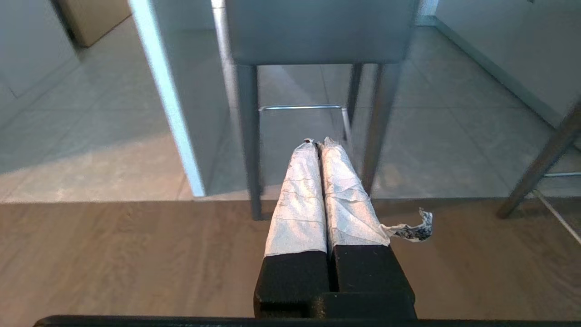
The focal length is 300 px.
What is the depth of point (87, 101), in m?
1.51
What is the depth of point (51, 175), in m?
1.12
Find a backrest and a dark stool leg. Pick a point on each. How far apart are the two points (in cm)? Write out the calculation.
Backrest: pixel (287, 32), depth ~ 57.7 cm
Dark stool leg: pixel (247, 76), depth ~ 64.4 cm
Gap in the image plane ~ 11.1 cm
Depth gap = 64.4 - 57.7 = 6.7 cm
Total distance = sqrt(gap in the image plane**2 + depth gap**2) = sqrt(11.1**2 + 6.7**2) = 13.0 cm
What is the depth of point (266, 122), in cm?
139.0
